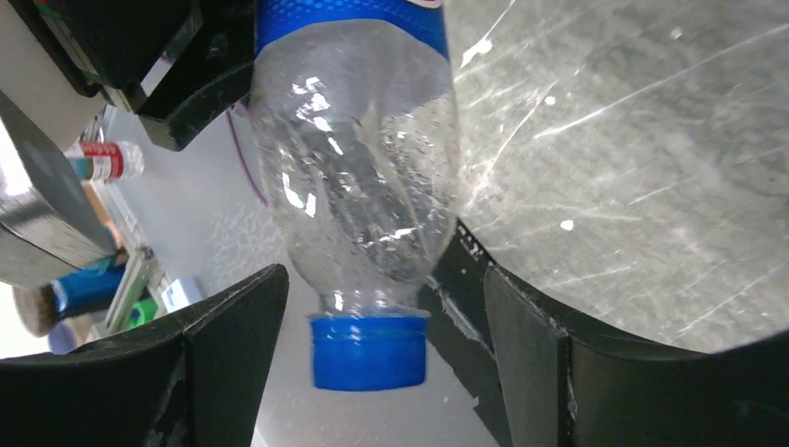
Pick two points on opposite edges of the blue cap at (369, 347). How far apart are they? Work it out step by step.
Actual size ≈ 2.1 cm
Opposite edges: (369, 317), (370, 390)
Apparent size = √((370 − 369)² + (390 − 317)²) = 73 px
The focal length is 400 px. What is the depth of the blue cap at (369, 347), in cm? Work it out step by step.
Distance from the camera = focal length × actual size ÷ apparent size = 400 × 2.1 ÷ 73 = 11.5 cm
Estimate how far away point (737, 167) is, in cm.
27.9
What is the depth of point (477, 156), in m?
0.381
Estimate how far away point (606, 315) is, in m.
0.339
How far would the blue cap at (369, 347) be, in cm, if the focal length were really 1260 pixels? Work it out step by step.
Distance from the camera = focal length × actual size ÷ apparent size = 1260 × 2.1 ÷ 73 = 36.2 cm
